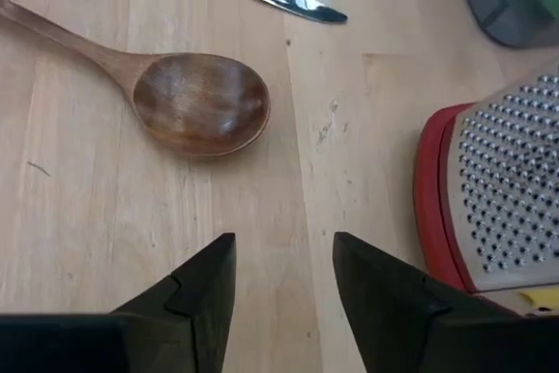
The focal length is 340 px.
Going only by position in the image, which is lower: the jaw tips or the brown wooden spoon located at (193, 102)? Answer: The jaw tips
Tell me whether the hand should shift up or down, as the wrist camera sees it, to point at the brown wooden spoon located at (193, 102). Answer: Up
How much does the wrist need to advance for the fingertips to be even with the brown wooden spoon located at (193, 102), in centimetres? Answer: 7.2 centimeters
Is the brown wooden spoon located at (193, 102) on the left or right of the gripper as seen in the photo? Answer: Left
